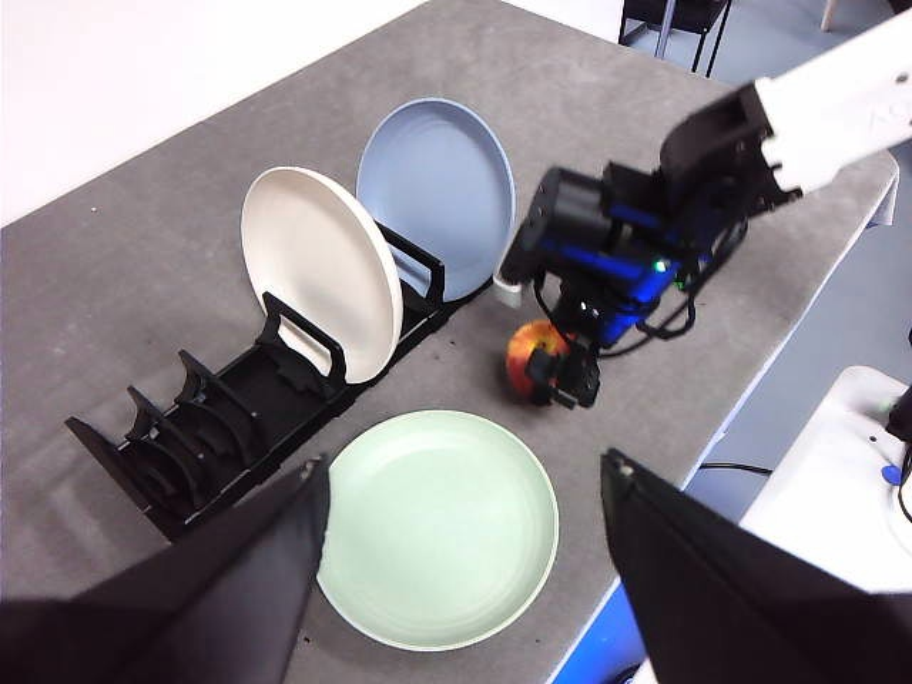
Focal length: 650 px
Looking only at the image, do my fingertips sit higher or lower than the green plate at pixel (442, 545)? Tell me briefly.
In the image, the fingertips appear higher than the green plate at pixel (442, 545).
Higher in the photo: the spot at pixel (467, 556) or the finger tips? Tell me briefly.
In the photo, the finger tips appear higher than the spot at pixel (467, 556).
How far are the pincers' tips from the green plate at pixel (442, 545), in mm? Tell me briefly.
It measures 422 millimetres.
